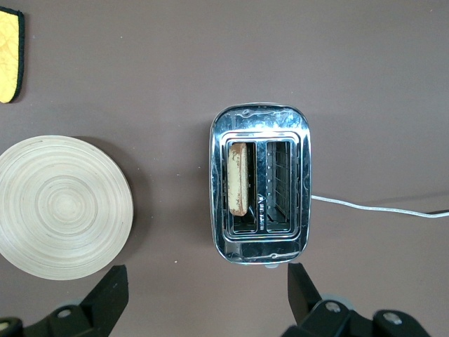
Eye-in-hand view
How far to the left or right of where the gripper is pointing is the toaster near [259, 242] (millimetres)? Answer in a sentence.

Relative to the jaws, the side-to-side position of the toaster near [259, 242] is 65mm to the right.

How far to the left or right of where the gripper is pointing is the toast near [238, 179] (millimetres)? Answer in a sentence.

Relative to the jaws, the side-to-side position of the toast near [238, 179] is 31mm to the right.

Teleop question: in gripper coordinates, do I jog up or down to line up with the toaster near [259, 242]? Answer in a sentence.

In gripper coordinates, pointing straight at the toaster near [259, 242] requires the gripper to move down.

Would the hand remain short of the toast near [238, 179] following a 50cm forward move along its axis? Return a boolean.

False

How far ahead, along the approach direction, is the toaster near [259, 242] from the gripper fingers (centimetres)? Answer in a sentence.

For the fingertips to be even with the toaster near [259, 242], the arm must advance 24.6cm.

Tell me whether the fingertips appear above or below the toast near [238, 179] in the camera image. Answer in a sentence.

The fingertips appear below the toast near [238, 179] in the camera image.

